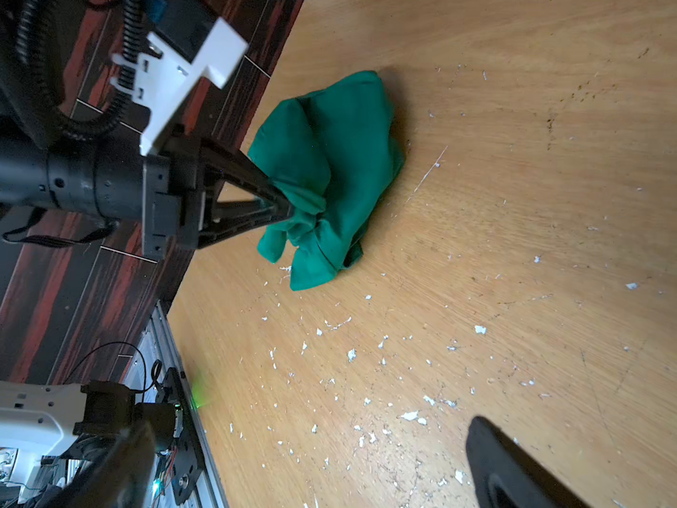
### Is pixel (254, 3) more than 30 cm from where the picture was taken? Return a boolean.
true

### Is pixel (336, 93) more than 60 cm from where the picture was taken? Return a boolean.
false

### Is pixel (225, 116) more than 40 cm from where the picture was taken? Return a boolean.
true

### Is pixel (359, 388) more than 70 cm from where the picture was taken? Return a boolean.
false

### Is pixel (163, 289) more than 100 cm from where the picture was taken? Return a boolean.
false

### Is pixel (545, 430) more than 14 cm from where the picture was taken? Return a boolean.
true

